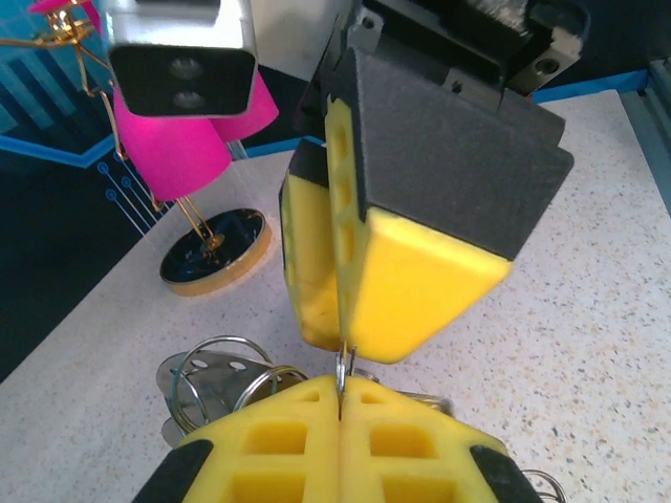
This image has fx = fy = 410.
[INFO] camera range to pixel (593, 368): 26.8 cm
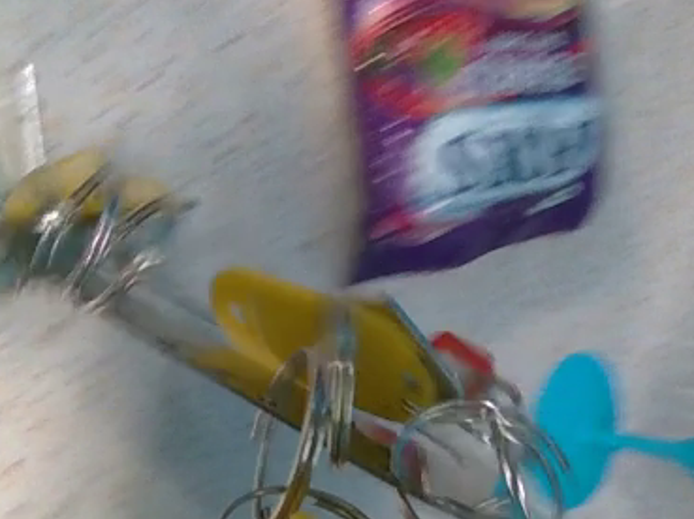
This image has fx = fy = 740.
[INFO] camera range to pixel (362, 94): 23.7 cm
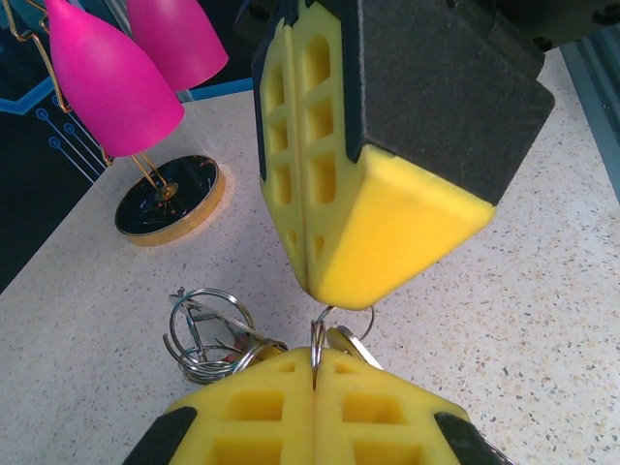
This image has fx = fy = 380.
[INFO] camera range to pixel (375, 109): 6.3 cm
